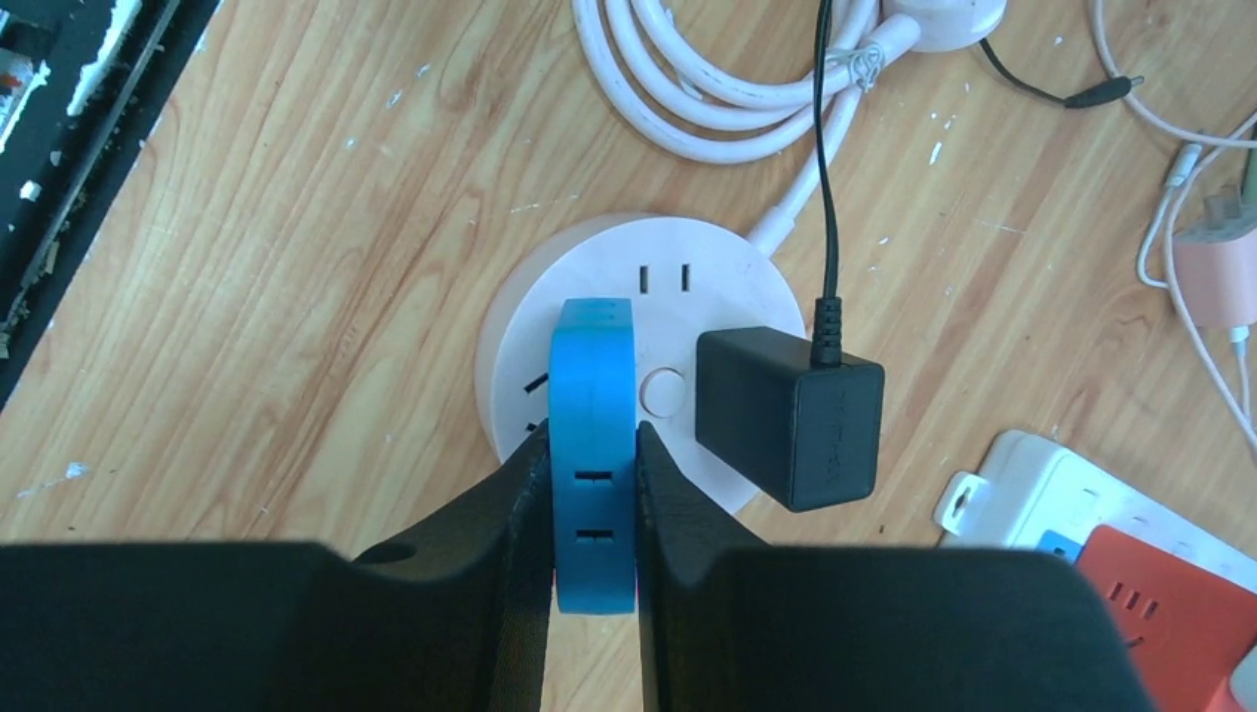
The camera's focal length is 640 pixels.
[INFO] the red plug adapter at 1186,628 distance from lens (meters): 0.234
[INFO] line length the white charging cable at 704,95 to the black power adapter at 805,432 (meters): 0.117
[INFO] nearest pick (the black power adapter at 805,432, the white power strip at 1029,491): black power adapter
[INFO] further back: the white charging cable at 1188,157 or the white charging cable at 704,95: white charging cable at 1188,157
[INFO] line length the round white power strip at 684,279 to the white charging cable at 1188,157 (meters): 0.257
